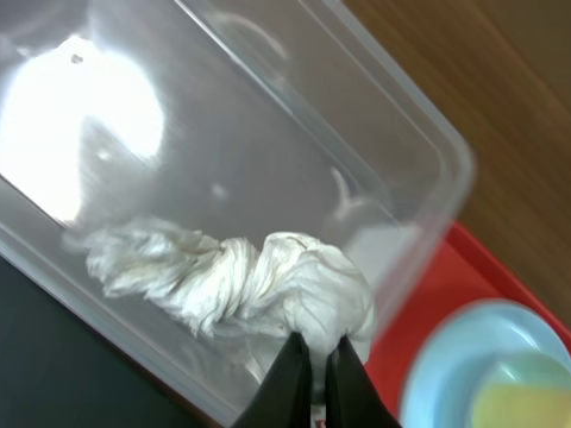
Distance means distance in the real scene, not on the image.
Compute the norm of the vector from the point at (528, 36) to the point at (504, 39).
That's roughly 0.025 m.
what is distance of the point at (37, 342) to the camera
The point at (37, 342) sits about 0.230 m away.
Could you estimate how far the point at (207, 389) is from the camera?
It's about 0.241 m away.
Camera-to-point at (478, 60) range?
0.365 m, roughly.
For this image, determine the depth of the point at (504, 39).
0.376 m from the camera.
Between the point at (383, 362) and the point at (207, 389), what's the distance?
It's about 0.129 m.
